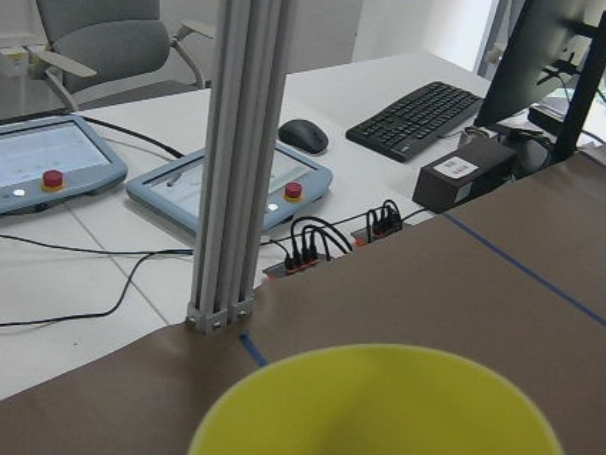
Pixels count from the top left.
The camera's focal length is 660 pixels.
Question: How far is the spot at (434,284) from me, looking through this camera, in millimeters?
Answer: 826 mm

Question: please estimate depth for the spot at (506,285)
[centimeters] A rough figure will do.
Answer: 85 cm

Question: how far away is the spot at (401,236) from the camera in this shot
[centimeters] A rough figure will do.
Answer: 90 cm

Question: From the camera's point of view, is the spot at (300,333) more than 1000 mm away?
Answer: No

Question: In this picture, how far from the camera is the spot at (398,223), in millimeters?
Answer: 1057 mm

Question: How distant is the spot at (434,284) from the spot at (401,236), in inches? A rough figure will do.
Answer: 4 in

